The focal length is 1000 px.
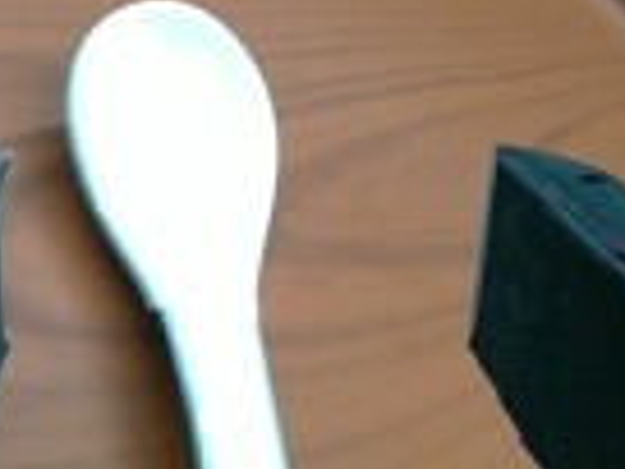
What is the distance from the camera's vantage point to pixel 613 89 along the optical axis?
0.358 metres

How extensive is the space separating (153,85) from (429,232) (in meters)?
0.079

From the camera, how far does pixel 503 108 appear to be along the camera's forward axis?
0.306 metres

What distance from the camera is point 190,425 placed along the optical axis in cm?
16.3

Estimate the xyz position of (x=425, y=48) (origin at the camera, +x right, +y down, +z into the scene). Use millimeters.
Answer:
(32, -56, 305)

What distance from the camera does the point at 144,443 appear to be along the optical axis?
0.529 ft

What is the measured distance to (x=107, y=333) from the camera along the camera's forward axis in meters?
0.171

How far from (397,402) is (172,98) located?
2.95 inches

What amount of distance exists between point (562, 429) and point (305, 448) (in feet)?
0.302

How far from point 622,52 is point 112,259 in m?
0.262

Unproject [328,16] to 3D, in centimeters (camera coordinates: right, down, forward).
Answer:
(0.4, -6.2, 28.6)

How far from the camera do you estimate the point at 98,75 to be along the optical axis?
0.194 metres

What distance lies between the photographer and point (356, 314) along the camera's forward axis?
21.1cm

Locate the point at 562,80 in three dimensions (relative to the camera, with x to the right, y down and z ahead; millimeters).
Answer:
(80, -51, 341)

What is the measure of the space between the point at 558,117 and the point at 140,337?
188 mm

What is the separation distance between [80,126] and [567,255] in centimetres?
11.9

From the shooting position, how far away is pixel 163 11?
205mm

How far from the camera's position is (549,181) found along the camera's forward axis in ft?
0.322
